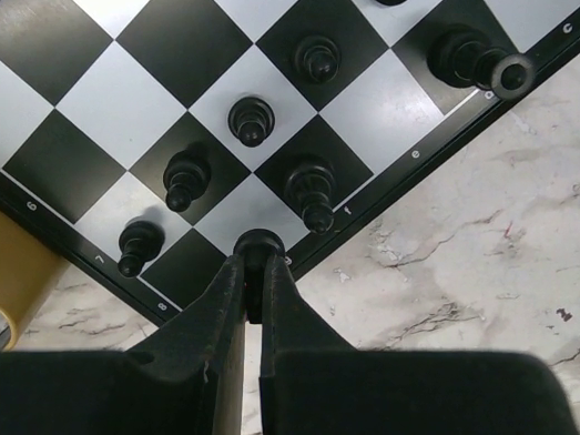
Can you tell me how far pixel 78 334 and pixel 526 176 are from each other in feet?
0.689

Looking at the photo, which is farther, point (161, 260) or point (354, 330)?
point (354, 330)

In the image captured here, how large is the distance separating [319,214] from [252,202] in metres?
0.039

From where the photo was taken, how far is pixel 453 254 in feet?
0.705

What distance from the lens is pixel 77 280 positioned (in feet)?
0.682

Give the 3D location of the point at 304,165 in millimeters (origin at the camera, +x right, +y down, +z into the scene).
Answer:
(5, -18, 168)

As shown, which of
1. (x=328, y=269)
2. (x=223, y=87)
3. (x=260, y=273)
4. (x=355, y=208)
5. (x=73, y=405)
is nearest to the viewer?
(x=73, y=405)

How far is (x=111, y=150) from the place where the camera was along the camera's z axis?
6.56 inches

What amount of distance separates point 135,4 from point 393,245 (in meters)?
0.138

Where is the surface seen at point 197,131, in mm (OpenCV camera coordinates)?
(-32, -30, 165)

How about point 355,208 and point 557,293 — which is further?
point 557,293

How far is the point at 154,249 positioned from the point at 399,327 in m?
0.122

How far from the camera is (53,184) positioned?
0.561ft

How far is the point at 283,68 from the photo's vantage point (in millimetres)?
158

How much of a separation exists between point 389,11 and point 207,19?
0.191 ft

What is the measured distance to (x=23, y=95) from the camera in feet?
0.513

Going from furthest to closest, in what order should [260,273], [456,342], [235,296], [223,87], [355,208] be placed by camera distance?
[456,342]
[355,208]
[223,87]
[260,273]
[235,296]

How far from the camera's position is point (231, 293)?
109mm

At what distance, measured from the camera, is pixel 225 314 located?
0.316ft

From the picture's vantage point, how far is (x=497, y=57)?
5.06 inches

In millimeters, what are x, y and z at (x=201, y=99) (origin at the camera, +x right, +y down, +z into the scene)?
(-30, -40, 161)

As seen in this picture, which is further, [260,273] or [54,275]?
[54,275]

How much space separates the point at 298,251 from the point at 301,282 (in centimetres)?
3.1
